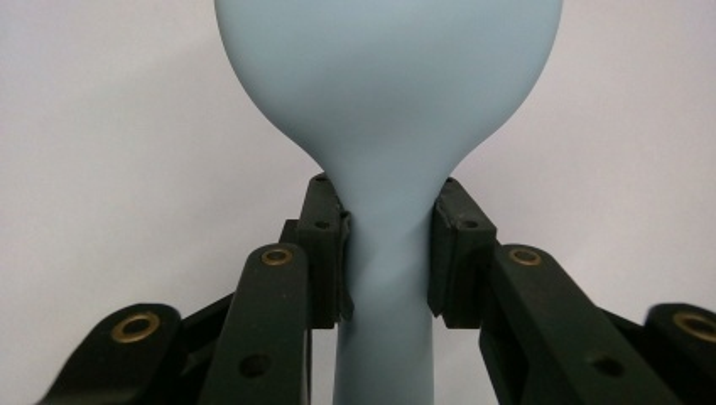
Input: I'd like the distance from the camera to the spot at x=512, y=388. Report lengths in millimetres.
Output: That's 67 millimetres.
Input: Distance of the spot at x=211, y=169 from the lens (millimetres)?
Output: Roughly 199 millimetres.
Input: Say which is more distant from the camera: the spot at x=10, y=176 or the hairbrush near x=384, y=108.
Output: The spot at x=10, y=176 is the farther one.
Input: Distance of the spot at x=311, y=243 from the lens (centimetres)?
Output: Looks like 7.6 centimetres.
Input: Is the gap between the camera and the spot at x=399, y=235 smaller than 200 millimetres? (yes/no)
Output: Yes.
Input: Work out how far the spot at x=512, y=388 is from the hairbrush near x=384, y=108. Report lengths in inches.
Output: About 2.3 inches apart.
